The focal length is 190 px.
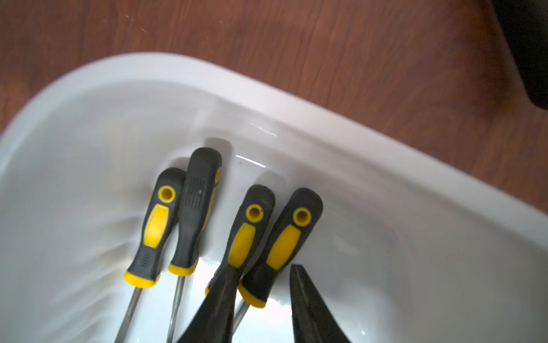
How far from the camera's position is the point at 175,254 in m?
0.096

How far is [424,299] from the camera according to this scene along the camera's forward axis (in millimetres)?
100

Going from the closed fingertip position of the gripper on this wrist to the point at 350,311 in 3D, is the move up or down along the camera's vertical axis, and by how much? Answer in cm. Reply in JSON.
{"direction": "down", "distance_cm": 2.0}

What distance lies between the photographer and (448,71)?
0.095 m

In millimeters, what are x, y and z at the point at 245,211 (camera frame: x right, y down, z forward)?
(-10, 19, 91)

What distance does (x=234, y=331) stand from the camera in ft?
0.349

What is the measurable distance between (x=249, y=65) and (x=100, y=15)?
90 mm

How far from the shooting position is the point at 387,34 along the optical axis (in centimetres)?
9.7

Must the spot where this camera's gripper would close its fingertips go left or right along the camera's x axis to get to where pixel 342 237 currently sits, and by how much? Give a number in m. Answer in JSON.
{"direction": "right", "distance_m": 0.039}

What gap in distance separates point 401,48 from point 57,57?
189mm

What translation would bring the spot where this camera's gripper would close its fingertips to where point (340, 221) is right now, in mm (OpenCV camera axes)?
(38, -25, 5)

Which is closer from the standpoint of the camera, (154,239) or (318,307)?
(318,307)

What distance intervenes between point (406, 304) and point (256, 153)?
0.108 metres

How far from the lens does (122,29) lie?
10.7 cm

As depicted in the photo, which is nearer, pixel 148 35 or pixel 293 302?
pixel 293 302

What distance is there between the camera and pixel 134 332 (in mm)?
111

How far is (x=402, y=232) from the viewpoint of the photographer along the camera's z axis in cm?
9.9

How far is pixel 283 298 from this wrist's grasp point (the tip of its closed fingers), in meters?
0.018

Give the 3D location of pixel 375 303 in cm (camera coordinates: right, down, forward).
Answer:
(5.8, 6.6, 10.2)

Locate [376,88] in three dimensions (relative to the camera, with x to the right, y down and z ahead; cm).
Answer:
(5.6, -3.9, 9.8)

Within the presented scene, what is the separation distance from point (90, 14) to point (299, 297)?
0.174 meters

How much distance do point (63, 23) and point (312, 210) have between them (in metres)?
0.169

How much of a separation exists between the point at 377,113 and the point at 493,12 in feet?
0.220

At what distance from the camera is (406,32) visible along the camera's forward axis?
0.096 meters

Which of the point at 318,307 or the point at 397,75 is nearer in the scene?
the point at 318,307
